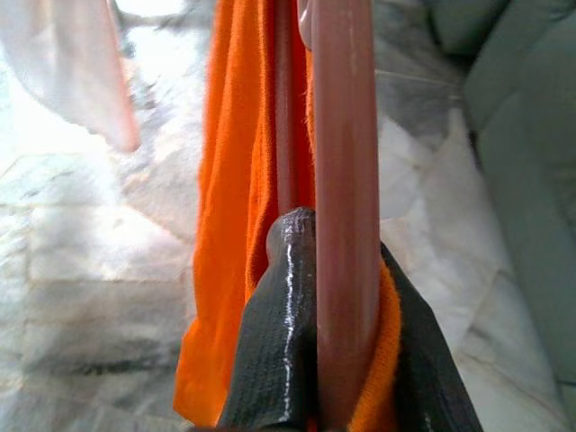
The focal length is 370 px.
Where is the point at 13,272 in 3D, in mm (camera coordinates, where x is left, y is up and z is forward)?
(500, -109, 660)

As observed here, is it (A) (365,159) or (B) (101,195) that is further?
(B) (101,195)

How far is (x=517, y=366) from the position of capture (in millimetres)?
769

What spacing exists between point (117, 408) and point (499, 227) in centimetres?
87.3

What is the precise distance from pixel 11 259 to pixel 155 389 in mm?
358

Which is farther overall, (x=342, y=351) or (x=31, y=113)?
(x=31, y=113)

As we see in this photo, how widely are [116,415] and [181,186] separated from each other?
429 mm

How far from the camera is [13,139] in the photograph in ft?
2.527

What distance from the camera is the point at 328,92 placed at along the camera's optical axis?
0.060 metres

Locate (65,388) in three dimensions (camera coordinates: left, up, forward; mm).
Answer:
(368, -290, 598)

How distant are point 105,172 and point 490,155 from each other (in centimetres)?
83.8

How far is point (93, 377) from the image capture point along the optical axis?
0.611m

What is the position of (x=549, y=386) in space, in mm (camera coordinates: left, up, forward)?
(-547, -366, 767)

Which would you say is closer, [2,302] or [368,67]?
[368,67]

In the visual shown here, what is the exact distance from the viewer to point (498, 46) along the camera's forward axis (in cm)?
80.7

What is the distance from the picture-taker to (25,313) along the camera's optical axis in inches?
24.97

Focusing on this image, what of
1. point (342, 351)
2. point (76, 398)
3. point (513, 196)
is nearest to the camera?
point (342, 351)

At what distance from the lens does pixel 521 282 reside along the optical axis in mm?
776

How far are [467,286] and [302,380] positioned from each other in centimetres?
85.8

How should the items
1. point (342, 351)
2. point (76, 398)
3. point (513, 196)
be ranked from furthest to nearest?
1. point (513, 196)
2. point (76, 398)
3. point (342, 351)

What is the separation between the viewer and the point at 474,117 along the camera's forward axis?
88.3 cm

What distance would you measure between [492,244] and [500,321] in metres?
0.172

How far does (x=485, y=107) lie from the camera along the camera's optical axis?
2.766ft
